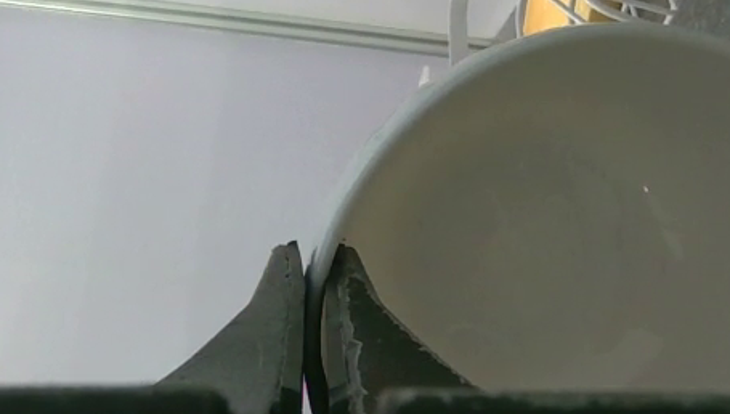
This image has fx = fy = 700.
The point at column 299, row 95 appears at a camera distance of 1.09 m.
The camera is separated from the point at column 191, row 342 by 1.07 m.
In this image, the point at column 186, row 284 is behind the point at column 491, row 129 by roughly 0.92 m.
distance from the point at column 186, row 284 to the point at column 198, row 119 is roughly 0.26 m
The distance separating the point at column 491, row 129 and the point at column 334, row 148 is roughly 0.94 m.
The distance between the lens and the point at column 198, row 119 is 1.08 m.
